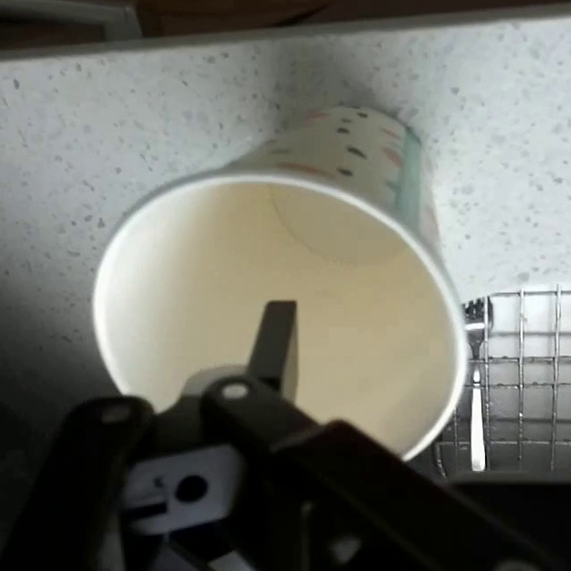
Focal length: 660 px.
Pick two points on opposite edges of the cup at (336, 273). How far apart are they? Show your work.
Real size ≈ 7.5 cm
Opposite edges: (116, 232), (456, 296)
Size in the image = √((456 - 116)² + (296 - 232)²) = 346 px
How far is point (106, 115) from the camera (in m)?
0.252
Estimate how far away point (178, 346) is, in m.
0.172
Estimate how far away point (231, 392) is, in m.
0.115
